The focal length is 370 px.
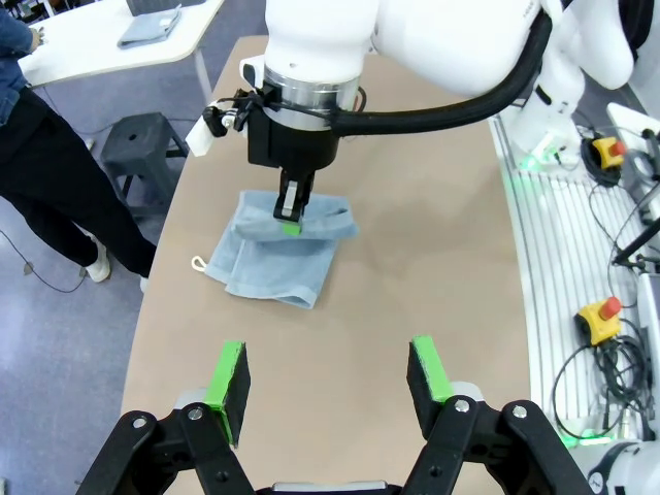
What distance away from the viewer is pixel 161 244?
1.919 feet

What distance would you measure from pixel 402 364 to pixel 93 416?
1.403 metres

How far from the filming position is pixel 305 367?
19.65 inches

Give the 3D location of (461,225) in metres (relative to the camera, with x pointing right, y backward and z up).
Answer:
(0.224, -0.602, 0.049)

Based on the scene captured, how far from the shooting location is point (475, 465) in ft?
1.423

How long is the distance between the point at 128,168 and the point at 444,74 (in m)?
1.416

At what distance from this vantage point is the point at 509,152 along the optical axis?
86.0 cm

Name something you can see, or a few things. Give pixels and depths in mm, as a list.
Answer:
- towel (270, 257): 570 mm
- stool (139, 139): 1331 mm

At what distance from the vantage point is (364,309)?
538 mm

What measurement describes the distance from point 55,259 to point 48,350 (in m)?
0.470

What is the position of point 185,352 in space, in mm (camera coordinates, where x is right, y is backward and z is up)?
(-209, -506, -142)

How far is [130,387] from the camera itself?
1.572ft

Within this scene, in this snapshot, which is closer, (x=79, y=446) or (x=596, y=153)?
(x=596, y=153)

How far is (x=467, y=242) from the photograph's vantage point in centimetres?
58.7

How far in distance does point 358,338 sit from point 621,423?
0.559m

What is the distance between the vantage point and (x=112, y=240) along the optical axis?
1146 mm

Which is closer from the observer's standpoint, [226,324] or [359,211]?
[226,324]

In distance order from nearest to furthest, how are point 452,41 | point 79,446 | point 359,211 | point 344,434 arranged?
point 452,41
point 344,434
point 359,211
point 79,446
